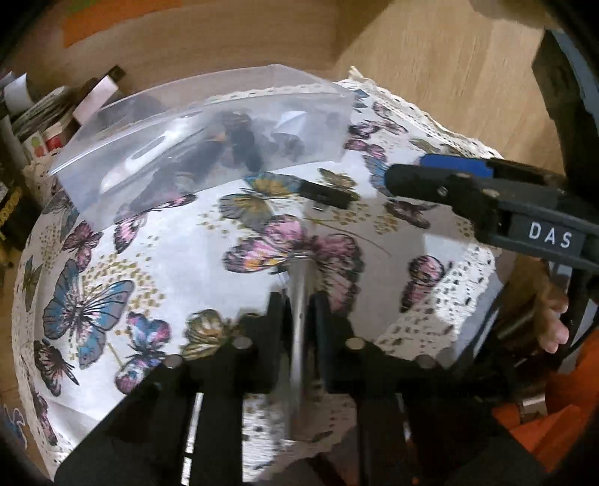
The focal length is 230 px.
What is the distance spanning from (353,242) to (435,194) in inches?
2.80

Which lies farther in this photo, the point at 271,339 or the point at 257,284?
the point at 257,284

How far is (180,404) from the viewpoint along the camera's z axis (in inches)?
1.95

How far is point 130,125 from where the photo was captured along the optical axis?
21.4 centimetres

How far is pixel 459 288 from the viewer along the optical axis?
135 mm

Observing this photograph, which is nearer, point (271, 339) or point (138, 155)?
point (271, 339)

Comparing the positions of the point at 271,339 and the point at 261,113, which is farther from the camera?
the point at 261,113

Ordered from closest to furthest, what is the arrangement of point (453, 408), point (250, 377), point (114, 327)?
point (453, 408), point (250, 377), point (114, 327)

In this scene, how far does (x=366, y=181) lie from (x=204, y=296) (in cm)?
17.3

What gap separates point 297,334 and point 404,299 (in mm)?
75

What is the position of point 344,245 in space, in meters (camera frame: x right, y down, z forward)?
(0.031, 0.003, 0.158)

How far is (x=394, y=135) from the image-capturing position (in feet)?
0.944

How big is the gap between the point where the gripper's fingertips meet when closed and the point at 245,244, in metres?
0.054

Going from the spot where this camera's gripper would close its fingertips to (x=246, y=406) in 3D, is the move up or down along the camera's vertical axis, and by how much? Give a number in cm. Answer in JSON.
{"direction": "down", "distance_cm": 4.6}

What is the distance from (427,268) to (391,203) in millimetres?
70

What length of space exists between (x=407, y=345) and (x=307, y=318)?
0.204 feet

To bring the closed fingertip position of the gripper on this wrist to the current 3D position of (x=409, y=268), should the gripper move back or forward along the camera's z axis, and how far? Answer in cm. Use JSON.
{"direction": "forward", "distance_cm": 2.0}

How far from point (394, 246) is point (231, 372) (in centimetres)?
14.0

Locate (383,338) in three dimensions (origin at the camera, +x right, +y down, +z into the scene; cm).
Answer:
(4.7, 5.6, 11.7)

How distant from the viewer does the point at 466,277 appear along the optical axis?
14.2 cm

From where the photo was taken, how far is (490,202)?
6.1cm

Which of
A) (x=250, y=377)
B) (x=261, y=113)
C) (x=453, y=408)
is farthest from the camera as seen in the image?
(x=261, y=113)

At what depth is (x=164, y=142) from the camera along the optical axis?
12.9cm

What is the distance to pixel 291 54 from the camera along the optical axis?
349 mm

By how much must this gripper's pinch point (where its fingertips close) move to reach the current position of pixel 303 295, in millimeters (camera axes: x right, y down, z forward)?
(2, -7, -14)

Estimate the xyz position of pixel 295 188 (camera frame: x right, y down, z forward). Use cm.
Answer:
(-0.4, -4.4, 19.1)

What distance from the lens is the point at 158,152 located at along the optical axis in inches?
5.22
